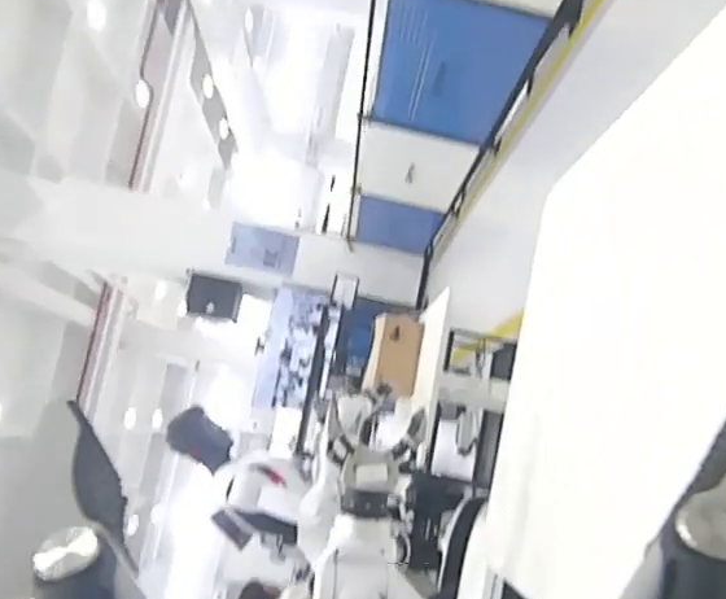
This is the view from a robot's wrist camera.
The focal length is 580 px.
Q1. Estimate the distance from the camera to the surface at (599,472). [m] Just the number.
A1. 0.57

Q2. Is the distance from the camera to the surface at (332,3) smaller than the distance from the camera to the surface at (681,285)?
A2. no

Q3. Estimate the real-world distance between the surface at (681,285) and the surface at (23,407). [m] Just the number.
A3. 5.07

